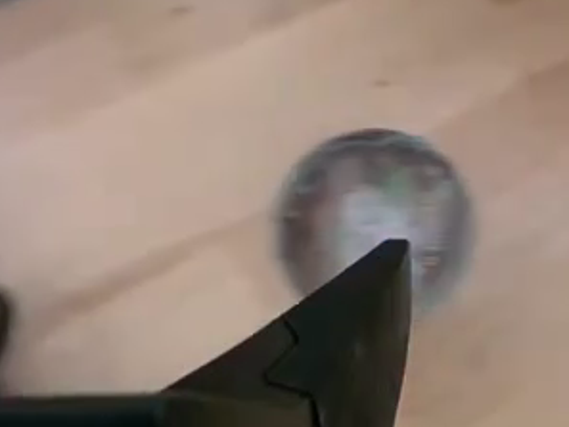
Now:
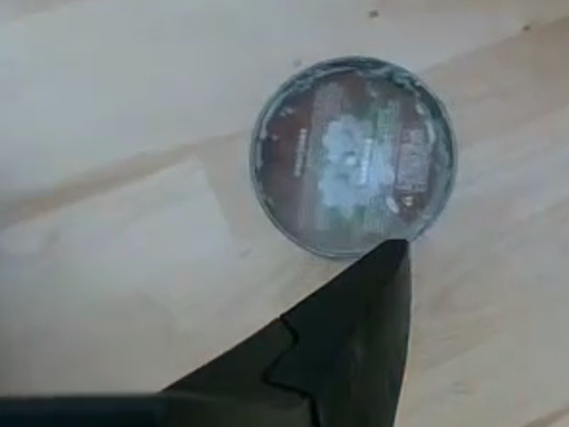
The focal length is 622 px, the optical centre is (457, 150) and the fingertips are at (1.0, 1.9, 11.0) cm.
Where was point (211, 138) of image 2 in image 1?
[237, 221]
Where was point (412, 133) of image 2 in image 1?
[428, 194]
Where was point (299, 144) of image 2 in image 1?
[320, 219]
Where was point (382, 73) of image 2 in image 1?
[391, 141]
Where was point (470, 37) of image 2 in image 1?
[473, 92]
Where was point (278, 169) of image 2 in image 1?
[303, 245]
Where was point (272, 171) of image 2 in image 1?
[298, 247]
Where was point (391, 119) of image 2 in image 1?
[406, 184]
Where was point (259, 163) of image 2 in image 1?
[283, 241]
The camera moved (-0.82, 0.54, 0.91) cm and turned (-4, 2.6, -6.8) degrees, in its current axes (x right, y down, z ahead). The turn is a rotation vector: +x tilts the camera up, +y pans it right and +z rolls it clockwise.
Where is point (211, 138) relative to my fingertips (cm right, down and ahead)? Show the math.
In image 1: (237, 221)
Lens distortion: small, but the parallax is too slight for a reliable depth
Estimated depth ~ 30.7 cm
Right of the camera = (x - centre x) * depth / focal length = (211 - 457) * 30.7 / 622 = -12.1 cm
Down from the camera = (y - centre y) * depth / focal length = (138 - 150) * 30.7 / 622 = -0.6 cm
Offset = (right, down, depth) - fingertips = (-12.1, -0.6, 30.7) - (1.0, 1.9, 11.0) = (-13.1, -2.5, 19.7) cm
Between the fingers? no
